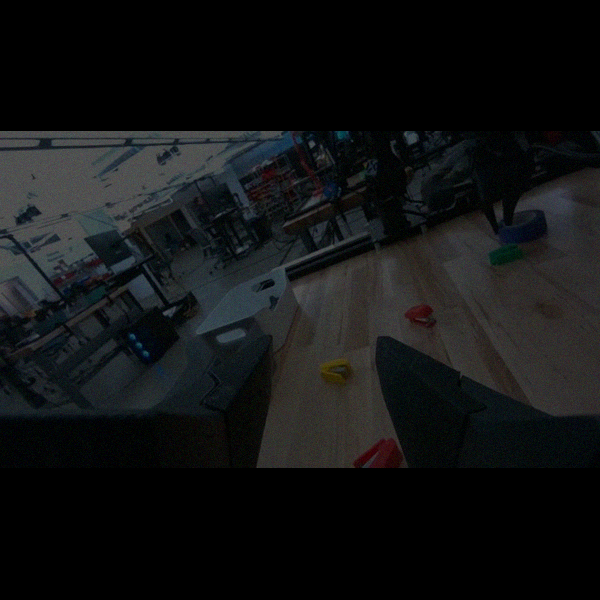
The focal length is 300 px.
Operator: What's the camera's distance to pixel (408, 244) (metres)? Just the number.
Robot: 0.67
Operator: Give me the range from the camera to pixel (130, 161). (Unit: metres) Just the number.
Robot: 4.50
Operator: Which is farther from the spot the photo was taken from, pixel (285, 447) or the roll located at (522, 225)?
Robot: roll located at (522, 225)
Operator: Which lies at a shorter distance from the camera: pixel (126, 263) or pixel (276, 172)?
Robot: pixel (126, 263)
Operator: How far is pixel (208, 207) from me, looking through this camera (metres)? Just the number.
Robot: 5.06
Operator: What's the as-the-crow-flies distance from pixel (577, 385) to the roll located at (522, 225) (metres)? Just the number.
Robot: 0.30
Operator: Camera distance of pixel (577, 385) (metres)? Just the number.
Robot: 0.24
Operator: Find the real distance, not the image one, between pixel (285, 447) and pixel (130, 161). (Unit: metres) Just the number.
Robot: 5.39
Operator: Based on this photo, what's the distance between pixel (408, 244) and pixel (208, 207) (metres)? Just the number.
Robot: 4.97
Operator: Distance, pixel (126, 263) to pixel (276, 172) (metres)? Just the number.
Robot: 2.67
